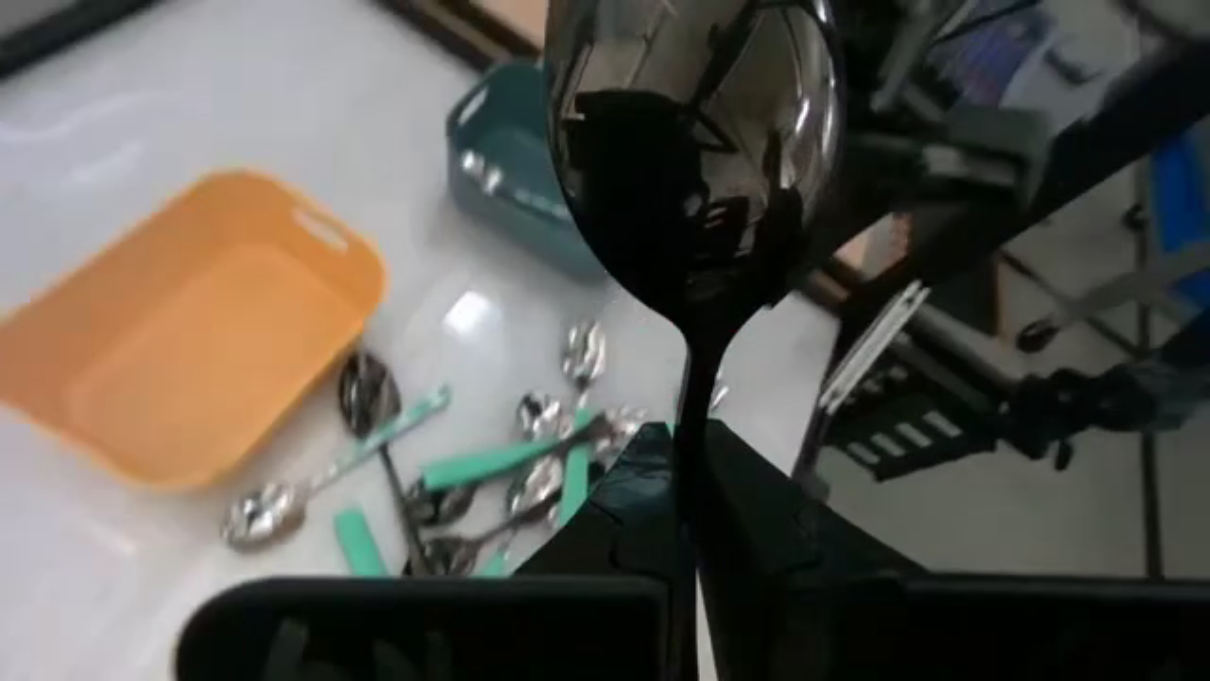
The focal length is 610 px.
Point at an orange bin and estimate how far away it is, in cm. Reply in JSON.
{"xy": [165, 352], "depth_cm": 42.8}
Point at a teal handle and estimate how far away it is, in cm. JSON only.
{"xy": [577, 456], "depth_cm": 48.7}
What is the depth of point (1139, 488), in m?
2.010
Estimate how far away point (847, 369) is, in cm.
62.2
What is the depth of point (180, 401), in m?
0.419
